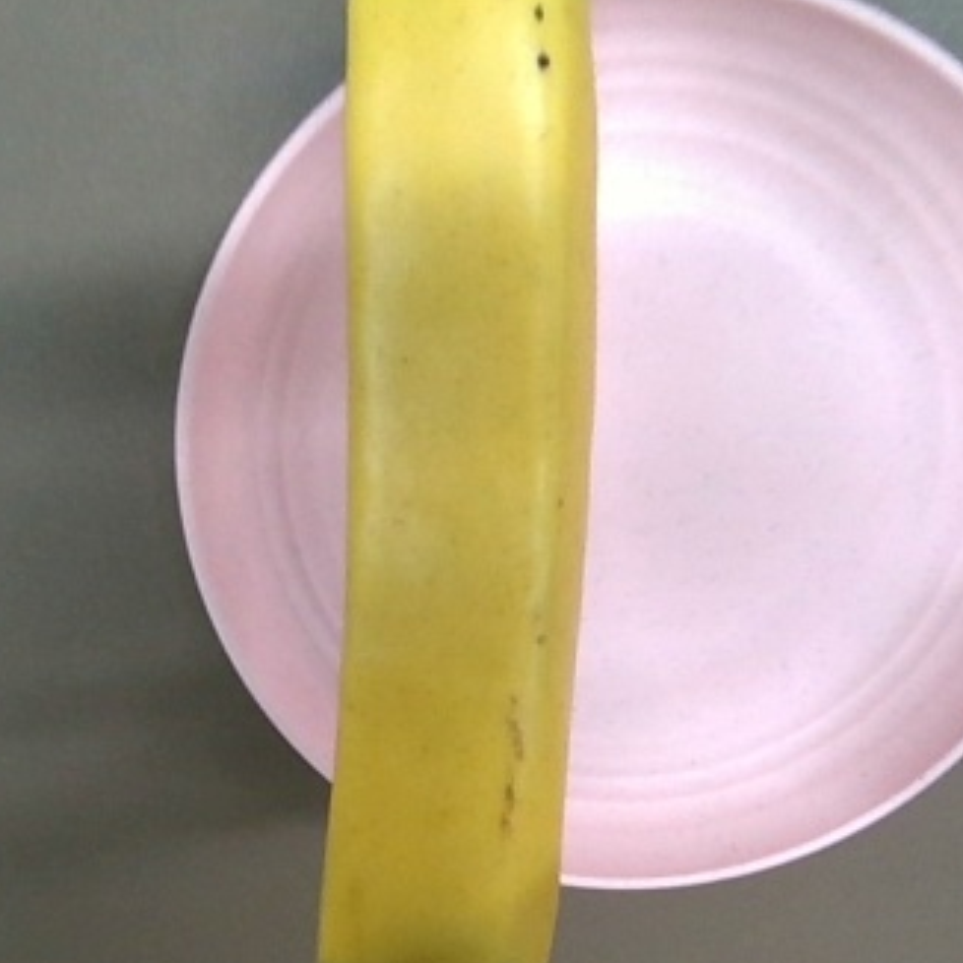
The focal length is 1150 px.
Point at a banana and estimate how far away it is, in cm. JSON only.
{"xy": [468, 10], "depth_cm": 13.9}
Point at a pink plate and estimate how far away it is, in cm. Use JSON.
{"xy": [855, 465], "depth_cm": 25.7}
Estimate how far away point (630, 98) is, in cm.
23.1
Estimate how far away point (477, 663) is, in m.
0.152
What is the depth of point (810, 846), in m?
0.268
